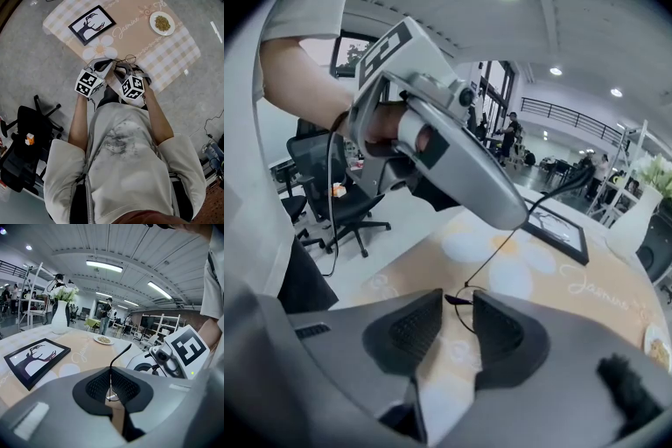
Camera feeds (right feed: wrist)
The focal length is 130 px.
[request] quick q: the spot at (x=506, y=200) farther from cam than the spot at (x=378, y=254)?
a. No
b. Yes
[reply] a.
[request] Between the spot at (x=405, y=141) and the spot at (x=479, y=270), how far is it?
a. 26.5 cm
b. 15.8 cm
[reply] b.
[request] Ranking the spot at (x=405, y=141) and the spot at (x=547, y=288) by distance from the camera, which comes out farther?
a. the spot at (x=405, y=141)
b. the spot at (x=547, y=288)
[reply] b.
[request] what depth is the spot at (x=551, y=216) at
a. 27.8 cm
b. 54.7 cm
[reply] a.
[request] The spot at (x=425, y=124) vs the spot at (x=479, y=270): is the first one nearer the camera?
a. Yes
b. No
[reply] a.
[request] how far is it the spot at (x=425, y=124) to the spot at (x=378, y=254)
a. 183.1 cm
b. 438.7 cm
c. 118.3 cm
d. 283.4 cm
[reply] c.
